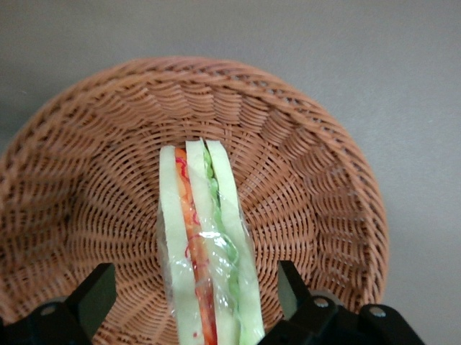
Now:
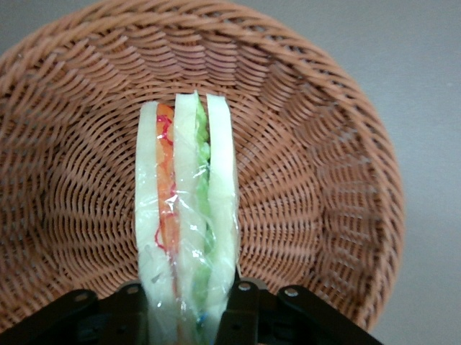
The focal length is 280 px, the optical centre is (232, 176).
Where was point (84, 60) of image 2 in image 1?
[110, 107]
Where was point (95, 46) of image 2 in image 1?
[120, 96]
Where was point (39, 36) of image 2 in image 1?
[74, 90]
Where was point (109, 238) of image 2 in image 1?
[124, 257]
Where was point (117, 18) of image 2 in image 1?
[141, 76]
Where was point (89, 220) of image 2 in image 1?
[108, 240]
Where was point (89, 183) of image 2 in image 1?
[109, 209]
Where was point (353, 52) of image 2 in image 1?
[344, 93]
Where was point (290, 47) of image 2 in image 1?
[288, 98]
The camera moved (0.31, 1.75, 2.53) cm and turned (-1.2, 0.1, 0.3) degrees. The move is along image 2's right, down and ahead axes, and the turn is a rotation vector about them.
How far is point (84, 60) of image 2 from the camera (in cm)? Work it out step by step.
In image 1: (110, 107)
Lens distortion: small
Without the rotation = (110, 107) rotated by (1.2, -0.1, -0.3) degrees = (108, 101)
Shift in y = 101 - 60 = 41 px
Pixels from centre = 101 - 176 = -75 px
Depth = (focal length * move down - pixels from centre * move ahead) / shift = (280 * 1.75 - (-75) * 2.53) / 41 = (490 - (-189.75)) / 41 = 679.75 / 41 = 16.6 cm
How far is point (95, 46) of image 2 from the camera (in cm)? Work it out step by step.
In image 1: (120, 96)
Lens distortion: small
Without the rotation = (120, 96) rotated by (1.2, -0.1, -0.3) degrees = (118, 90)
Shift in y = 90 - 46 = 44 px
Pixels from centre = 90 - 176 = -86 px
Depth = (focal length * move down - pixels from centre * move ahead) / shift = (280 * 1.75 - (-86) * 2.53) / 44 = (490 - (-217.58)) / 44 = 707.58 / 44 = 16.1 cm
